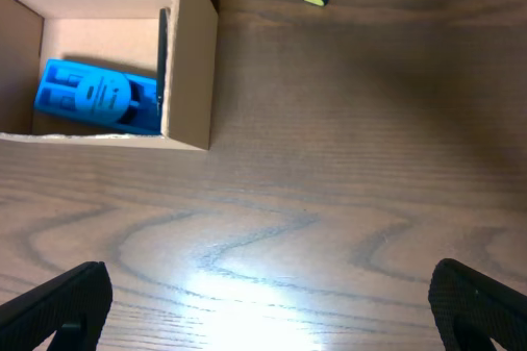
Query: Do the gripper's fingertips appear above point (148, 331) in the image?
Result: yes
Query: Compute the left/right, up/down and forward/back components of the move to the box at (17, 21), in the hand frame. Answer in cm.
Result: left: 23.9 centimetres / up: 6.1 centimetres / forward: 27.0 centimetres
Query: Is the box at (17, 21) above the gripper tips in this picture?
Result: yes
